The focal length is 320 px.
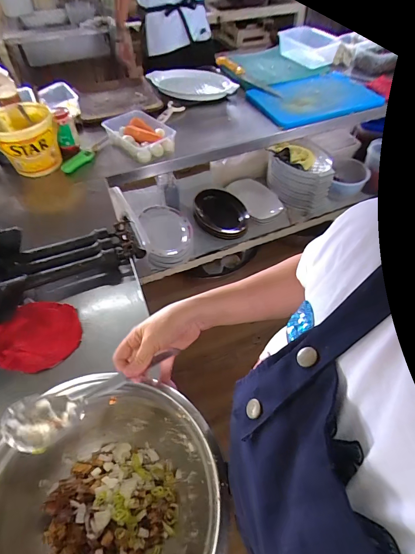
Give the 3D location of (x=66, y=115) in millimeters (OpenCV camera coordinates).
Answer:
(-429, -491, 999)

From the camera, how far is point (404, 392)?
6.89 inches

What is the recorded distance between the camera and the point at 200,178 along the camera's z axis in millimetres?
1878

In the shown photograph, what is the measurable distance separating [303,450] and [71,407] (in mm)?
275

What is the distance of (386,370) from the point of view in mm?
190

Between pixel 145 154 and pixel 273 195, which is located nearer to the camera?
pixel 145 154

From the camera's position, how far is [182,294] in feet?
5.433

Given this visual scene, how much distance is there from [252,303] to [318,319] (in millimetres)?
168

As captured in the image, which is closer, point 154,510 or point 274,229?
point 154,510

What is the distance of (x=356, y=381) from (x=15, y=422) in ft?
1.128

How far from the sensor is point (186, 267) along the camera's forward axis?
1457 mm

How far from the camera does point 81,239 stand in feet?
2.379

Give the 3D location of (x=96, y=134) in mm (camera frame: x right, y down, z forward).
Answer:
(-411, -525, 1214)

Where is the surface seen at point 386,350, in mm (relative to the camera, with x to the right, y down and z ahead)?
(109, 45, 194)

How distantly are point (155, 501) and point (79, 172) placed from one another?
0.905m

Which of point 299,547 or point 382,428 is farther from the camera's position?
point 299,547

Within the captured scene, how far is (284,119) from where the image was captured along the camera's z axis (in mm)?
1176

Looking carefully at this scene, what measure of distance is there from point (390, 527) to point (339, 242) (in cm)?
19.0

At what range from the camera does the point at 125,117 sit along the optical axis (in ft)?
3.642

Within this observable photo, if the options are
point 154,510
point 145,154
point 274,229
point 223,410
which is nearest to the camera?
point 154,510

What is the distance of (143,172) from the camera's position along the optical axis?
101.4 centimetres

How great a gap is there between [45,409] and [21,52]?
2.650 metres

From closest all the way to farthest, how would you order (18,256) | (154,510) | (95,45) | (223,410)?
(154,510), (18,256), (223,410), (95,45)
